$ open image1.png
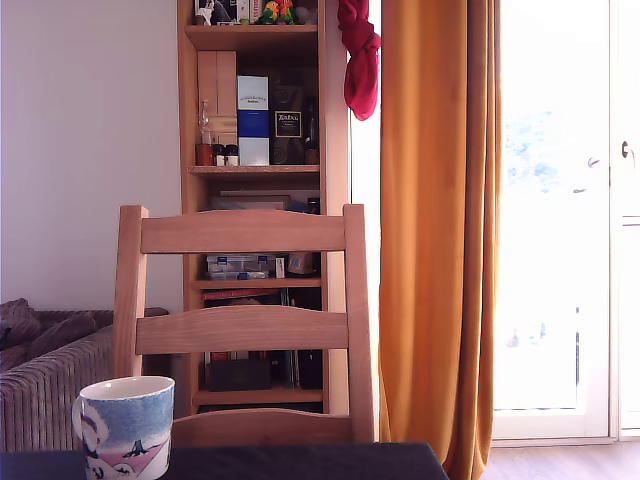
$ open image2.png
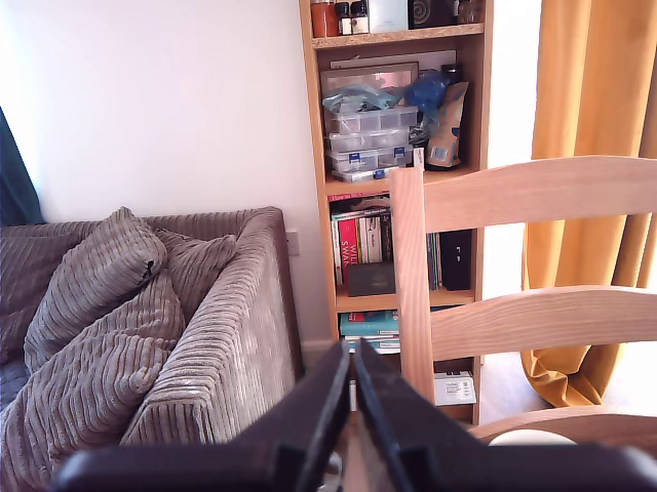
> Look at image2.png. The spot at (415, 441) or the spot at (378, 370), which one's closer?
the spot at (415, 441)
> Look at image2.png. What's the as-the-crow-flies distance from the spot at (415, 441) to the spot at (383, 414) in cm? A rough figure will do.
1 cm
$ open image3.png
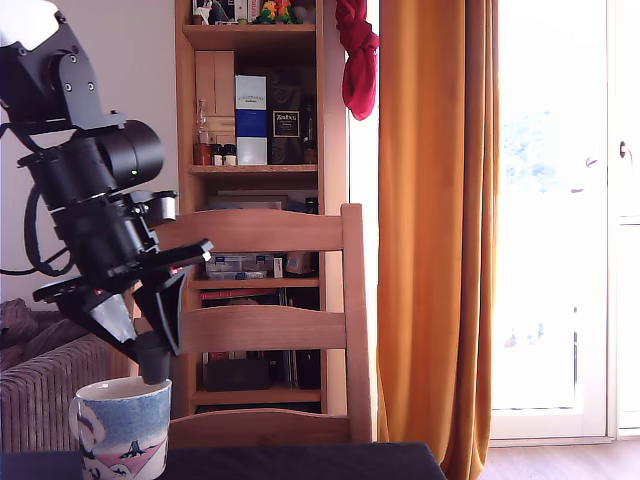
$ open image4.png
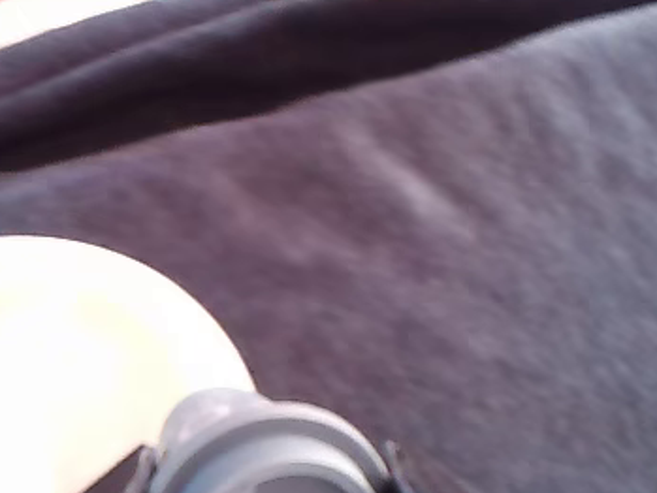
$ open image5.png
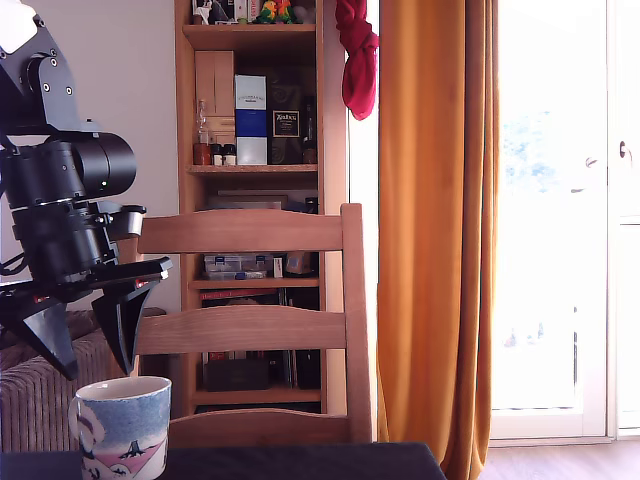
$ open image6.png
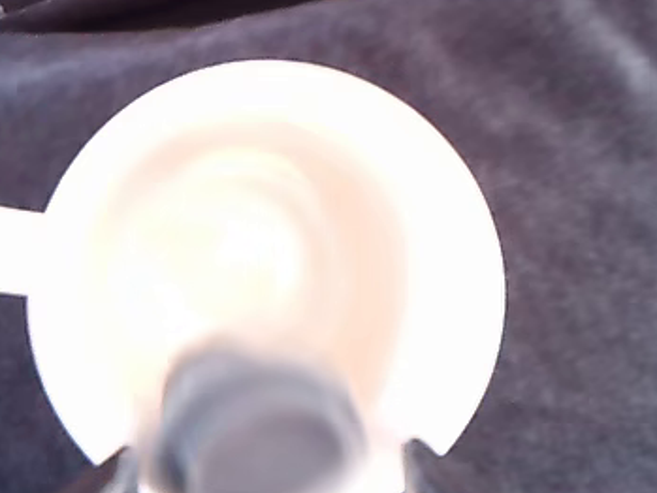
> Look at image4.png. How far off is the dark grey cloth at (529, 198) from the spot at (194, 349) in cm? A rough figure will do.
11 cm
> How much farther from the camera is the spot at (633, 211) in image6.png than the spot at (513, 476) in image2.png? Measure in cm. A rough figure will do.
20 cm
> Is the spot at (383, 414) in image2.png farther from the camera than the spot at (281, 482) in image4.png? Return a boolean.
false
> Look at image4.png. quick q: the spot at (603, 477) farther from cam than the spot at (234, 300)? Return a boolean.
true
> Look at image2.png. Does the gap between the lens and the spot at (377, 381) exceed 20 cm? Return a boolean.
false
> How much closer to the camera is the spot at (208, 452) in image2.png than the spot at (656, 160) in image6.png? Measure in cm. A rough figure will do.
20 cm
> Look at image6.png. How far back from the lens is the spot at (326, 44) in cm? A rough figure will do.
23 cm
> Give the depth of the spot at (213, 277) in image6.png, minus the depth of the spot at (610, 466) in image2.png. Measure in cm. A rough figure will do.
17 cm
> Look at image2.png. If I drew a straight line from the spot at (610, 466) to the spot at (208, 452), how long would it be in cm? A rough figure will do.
5 cm
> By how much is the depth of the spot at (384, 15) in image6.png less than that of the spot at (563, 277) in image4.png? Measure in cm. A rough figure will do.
4 cm
